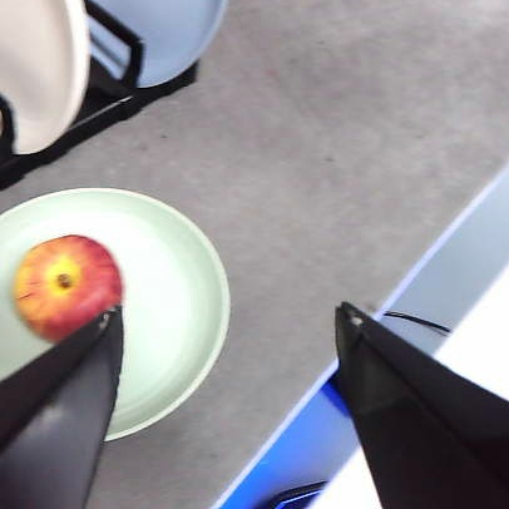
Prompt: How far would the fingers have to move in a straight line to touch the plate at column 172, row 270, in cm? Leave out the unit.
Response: 32.9

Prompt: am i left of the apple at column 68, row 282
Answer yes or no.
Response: no

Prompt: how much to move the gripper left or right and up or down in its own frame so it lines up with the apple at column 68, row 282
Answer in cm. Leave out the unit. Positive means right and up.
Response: [-11.3, -11.6]

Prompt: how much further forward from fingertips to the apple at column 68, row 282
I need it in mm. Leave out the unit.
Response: 240

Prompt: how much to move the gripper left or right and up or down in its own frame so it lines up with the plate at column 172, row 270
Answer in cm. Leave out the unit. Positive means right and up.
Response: [-4.6, -13.5]

